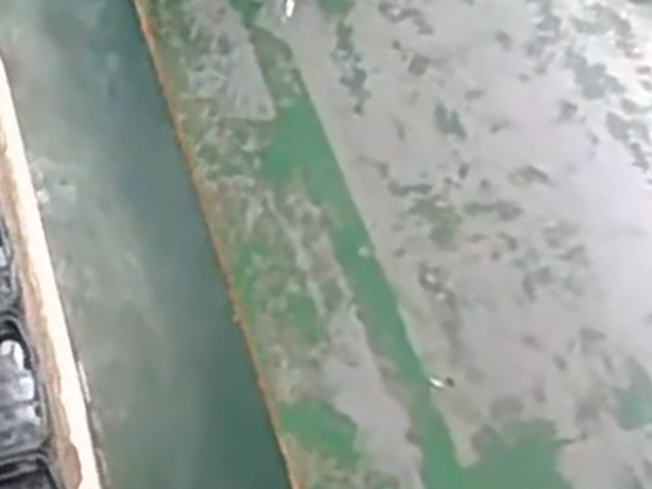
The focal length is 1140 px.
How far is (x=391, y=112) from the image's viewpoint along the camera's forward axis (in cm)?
140.3

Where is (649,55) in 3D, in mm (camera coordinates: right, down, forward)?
(383, -227, 1491)

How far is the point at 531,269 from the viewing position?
4.322ft

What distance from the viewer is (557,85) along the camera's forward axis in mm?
1456

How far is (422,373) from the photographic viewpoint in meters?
1.23

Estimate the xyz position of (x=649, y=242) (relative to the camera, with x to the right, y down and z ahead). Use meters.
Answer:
(0.349, 0.000, 1.343)

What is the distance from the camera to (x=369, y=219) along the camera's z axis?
1313 mm

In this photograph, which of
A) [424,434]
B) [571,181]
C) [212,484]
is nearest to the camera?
[212,484]

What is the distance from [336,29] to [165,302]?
1.10 meters

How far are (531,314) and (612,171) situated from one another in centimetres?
22.1

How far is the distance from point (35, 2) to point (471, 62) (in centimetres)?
105.4

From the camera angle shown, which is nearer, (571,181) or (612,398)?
(612,398)

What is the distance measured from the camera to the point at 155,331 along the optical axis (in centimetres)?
39.4

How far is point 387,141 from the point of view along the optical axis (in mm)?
1377

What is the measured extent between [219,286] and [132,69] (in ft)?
0.33

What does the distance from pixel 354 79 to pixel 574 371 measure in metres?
0.43

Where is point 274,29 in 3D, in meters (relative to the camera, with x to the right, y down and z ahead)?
(-0.069, -0.269, 1.453)

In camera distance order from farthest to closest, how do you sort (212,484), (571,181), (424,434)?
(571,181)
(424,434)
(212,484)

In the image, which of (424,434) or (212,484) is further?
(424,434)

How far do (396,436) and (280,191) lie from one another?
0.32 meters

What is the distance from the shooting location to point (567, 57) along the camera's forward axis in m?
1.48

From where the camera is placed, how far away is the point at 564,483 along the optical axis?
3.897 feet
